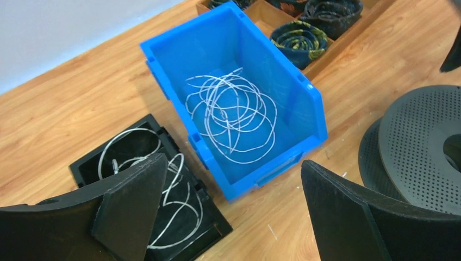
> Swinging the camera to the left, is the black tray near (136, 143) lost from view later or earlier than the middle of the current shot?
later
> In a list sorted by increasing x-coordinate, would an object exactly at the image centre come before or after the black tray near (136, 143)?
after
